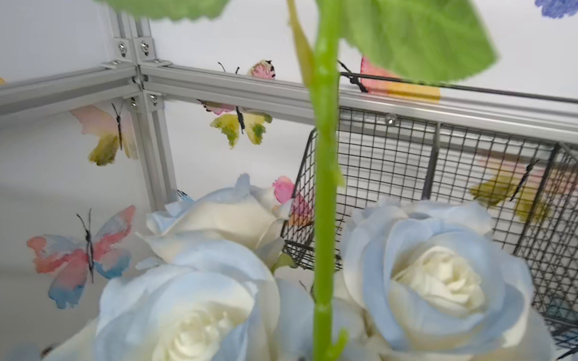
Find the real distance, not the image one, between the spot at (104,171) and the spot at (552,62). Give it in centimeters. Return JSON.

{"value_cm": 55.7}

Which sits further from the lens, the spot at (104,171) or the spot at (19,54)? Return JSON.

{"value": "spot at (104,171)"}

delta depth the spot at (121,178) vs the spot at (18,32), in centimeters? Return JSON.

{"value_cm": 14.5}

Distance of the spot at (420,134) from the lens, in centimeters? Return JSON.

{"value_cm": 34.3}

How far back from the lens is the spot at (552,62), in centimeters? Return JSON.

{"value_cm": 28.9}

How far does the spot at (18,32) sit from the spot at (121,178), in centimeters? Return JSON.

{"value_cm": 20.5}

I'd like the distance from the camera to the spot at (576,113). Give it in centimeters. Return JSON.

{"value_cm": 28.3}

